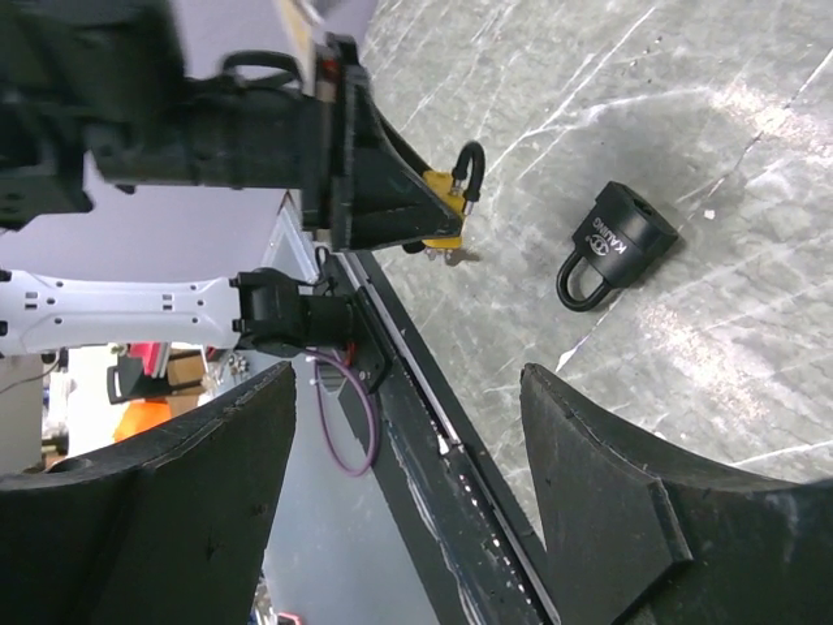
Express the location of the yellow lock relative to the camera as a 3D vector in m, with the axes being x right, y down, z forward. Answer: (0.009, -0.082, 0.333)
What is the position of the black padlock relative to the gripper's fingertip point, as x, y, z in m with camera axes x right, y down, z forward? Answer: (0.130, -0.066, 0.175)
